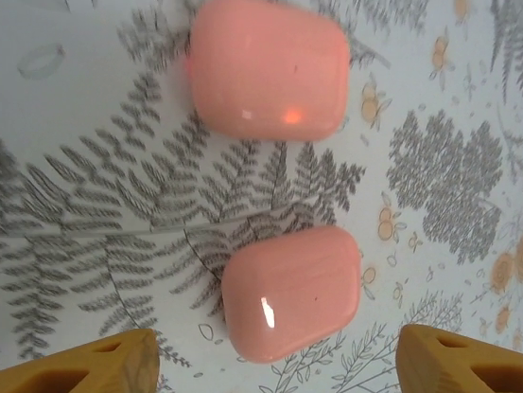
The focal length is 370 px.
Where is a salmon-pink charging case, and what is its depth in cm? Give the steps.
Location: (269, 61)
Opposite edges: (263, 138), (273, 3)
Size in pixels = √((273 − 263)² + (138 − 3)²) = 135 px
Physical size ≈ 4.2 cm
Distance from the camera = focal length × physical size ÷ size in pixels = 370 × 4.2 ÷ 135 = 11.5 cm
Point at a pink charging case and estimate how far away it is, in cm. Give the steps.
Location: (291, 285)
Opposite edges: (280, 237), (307, 345)
Size in pixels = √((307 − 280)² + (345 − 237)²) = 111 px
Physical size ≈ 4.2 cm
Distance from the camera = focal length × physical size ÷ size in pixels = 370 × 4.2 ÷ 111 = 14.0 cm
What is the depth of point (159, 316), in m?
0.124
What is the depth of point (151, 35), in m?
0.114
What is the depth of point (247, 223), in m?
0.141
